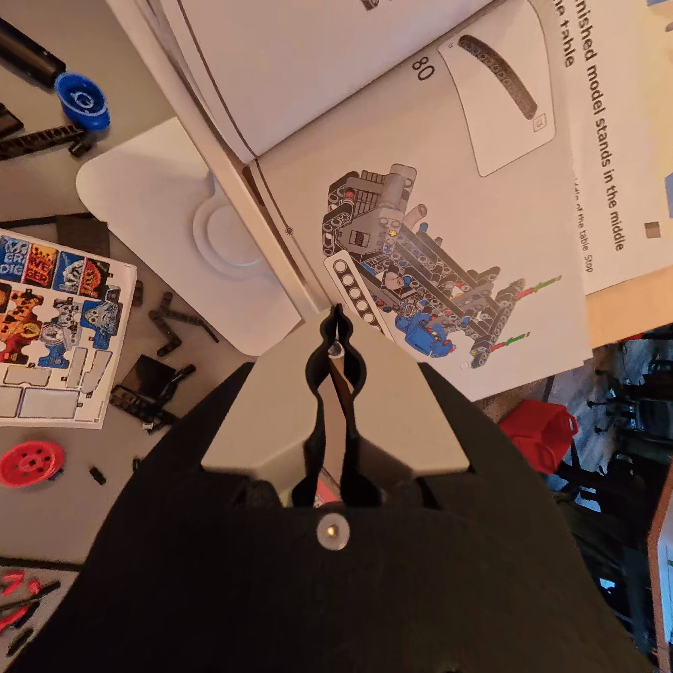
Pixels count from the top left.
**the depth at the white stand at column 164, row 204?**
266 mm.

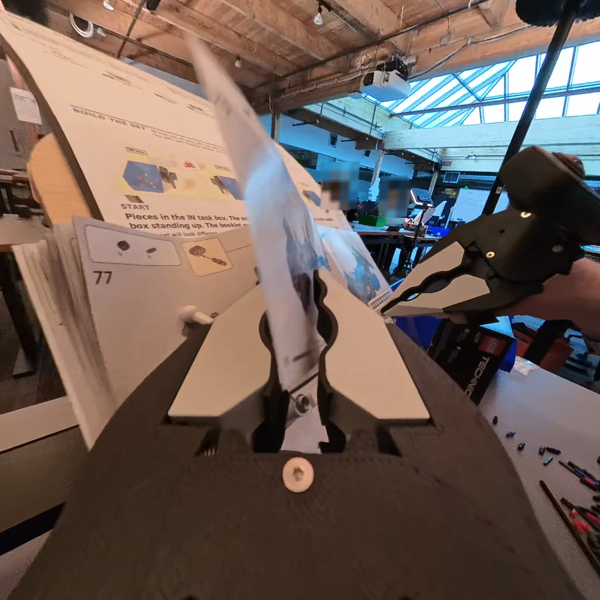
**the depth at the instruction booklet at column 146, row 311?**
131 mm.

